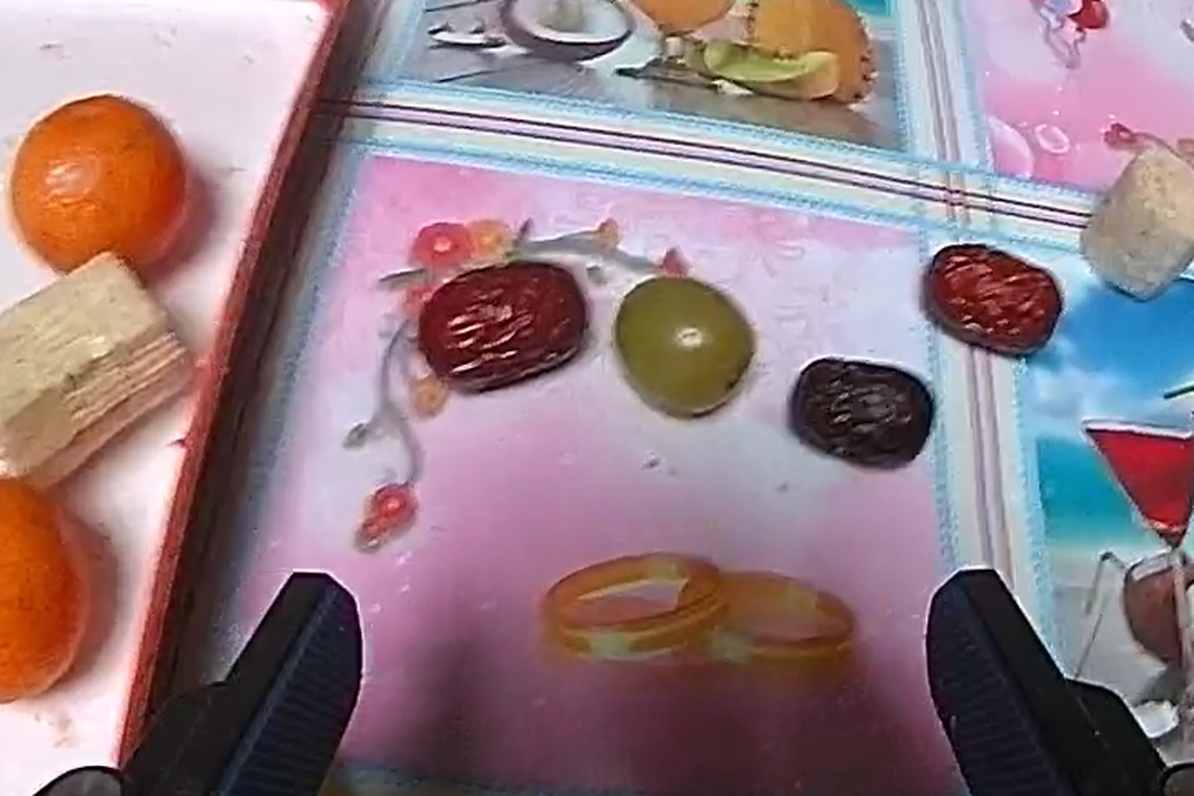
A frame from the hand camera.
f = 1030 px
Operator: If the picture were mirrored horizontally, on which side of the dark date at (855,412) would the red date at (512,322) show up, right or left?
Robot: Right.
Operator: In the camera image, which one lacks the other on its right side: the dark date at (855,412) or the red date at (512,322)?
Robot: The dark date.
